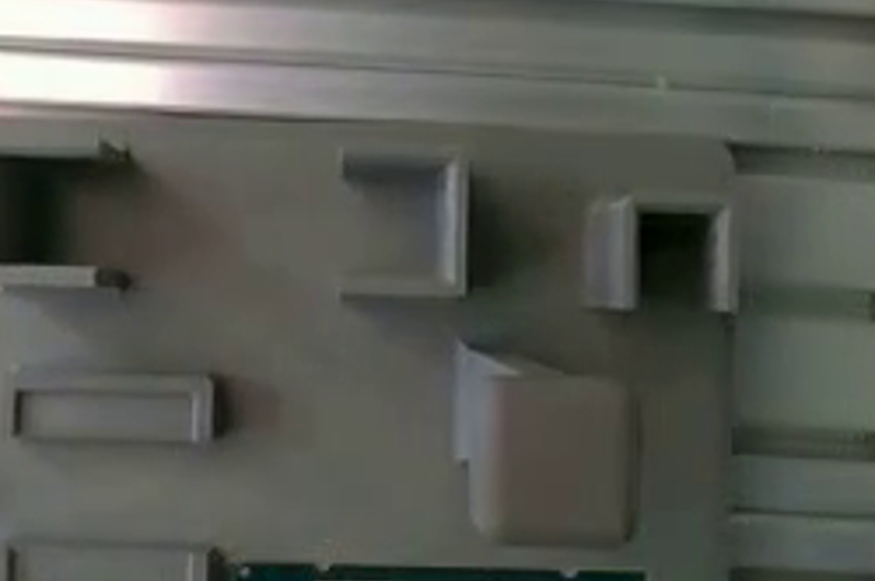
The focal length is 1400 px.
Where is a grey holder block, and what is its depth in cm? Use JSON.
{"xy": [547, 439], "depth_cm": 24.8}
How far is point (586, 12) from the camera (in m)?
0.402
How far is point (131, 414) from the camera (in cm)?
37.7
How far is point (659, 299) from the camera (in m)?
0.381
